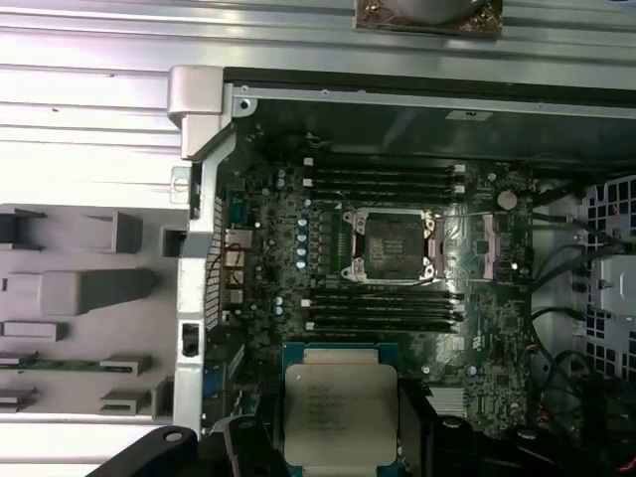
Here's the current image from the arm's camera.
How far away from the viewer does the surface at <397, 381> sit (m)?
Answer:
about 0.145m
How far away from the viewer does the surface at <577, 434> sit (m)?
Answer:
about 0.377m
How far away from the viewer does the surface at <254, 420> sit (m)?
Answer:
about 0.109m
How far away from the viewer does the surface at <119, 252> sit (m)?
Answer:
about 0.364m
How far away from the viewer does the surface at <247, 274> sit (m)?
Answer:
about 0.388m
